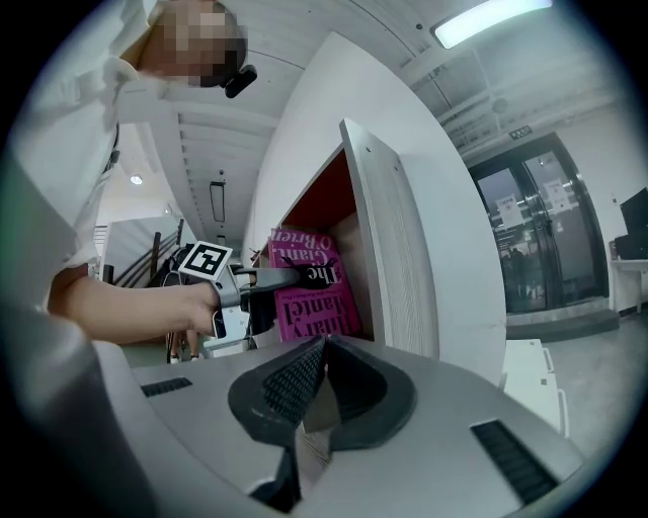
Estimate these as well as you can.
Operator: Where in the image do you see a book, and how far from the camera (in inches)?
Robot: (308, 288), 11.3 in
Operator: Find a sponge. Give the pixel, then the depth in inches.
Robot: I don't see any sponge in this image.
